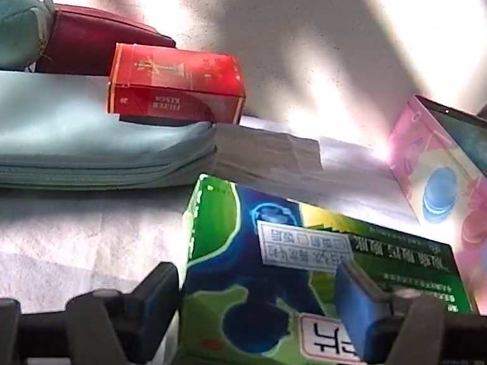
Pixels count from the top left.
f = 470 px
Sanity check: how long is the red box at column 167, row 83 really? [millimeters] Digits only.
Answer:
86
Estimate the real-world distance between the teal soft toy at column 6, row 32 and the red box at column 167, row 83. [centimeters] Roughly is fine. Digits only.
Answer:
11
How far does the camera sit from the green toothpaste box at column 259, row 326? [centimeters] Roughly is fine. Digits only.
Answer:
14
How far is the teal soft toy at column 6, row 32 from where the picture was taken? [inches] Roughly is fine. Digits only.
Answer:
10
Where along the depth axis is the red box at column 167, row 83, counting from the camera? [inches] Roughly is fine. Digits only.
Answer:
11
